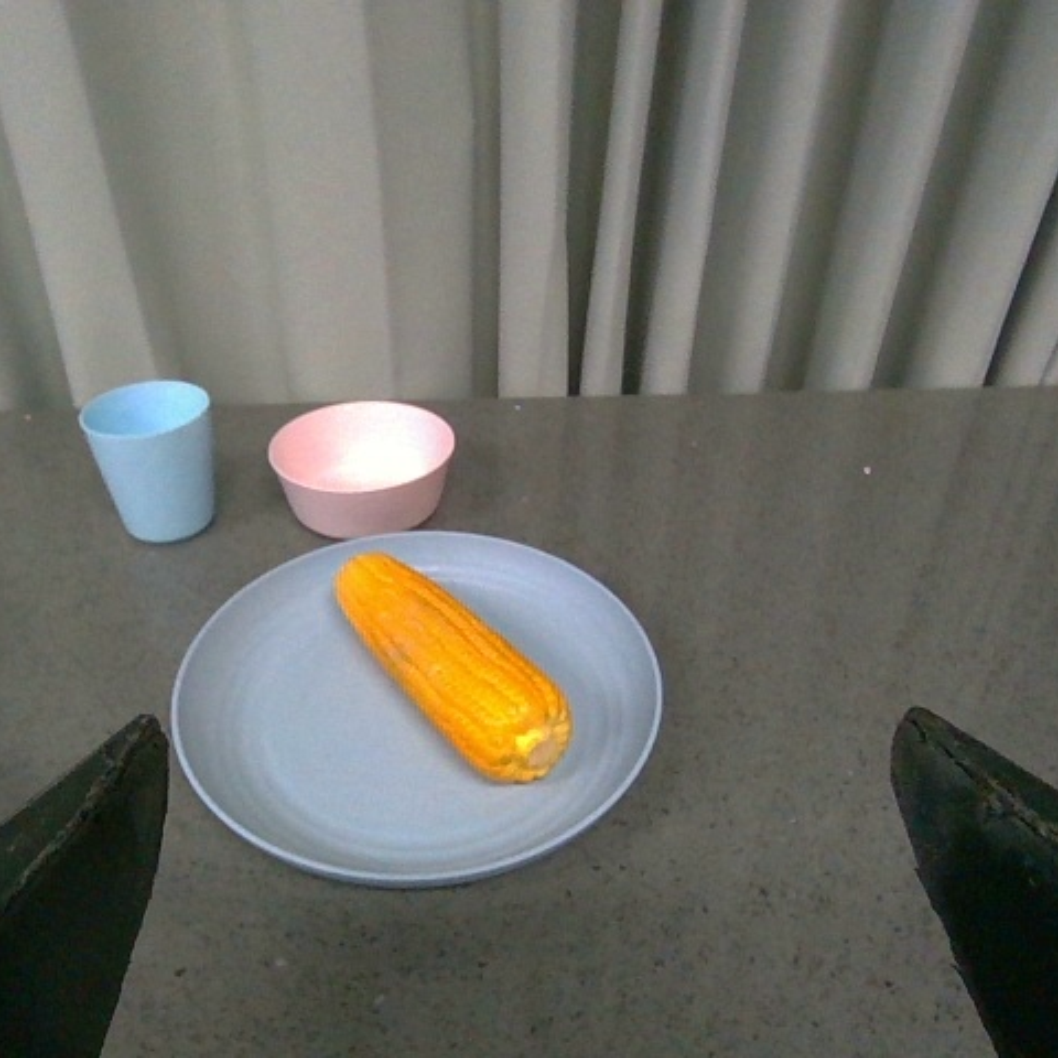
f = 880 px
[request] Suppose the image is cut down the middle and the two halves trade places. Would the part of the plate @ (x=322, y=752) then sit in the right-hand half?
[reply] Yes.
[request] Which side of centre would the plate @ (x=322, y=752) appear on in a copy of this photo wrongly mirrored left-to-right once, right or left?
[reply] Right.
